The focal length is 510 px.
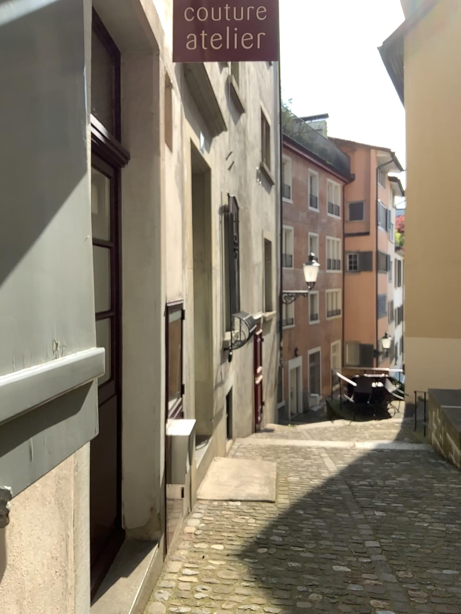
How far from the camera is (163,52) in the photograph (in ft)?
9.30

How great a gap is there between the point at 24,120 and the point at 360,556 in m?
3.15

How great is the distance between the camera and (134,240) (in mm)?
2822

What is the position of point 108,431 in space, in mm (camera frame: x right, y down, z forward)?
(-673, 691, 2807)

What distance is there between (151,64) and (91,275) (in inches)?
75.7

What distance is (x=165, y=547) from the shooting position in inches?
121

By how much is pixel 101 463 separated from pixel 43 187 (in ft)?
6.55

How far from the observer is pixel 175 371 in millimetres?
3592

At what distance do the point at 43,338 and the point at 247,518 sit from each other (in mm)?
3090

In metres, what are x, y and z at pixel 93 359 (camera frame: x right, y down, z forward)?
(-0.35, 0.14, 1.31)

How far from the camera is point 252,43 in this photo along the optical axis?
2.19m

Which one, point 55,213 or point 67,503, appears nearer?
point 55,213

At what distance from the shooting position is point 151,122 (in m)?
2.86

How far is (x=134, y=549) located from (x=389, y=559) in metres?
1.56

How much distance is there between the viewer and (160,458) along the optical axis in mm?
2967

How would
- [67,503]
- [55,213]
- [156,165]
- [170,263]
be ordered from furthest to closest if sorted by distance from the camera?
1. [170,263]
2. [156,165]
3. [67,503]
4. [55,213]

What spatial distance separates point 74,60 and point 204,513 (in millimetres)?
3383

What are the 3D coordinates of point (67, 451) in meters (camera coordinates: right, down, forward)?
(-0.38, 0.34, 1.20)

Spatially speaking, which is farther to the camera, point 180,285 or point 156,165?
point 180,285

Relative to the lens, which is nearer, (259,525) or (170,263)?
(170,263)

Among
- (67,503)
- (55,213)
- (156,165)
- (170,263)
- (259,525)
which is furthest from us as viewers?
(259,525)

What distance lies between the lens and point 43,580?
4.33 ft

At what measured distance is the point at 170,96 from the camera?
319cm
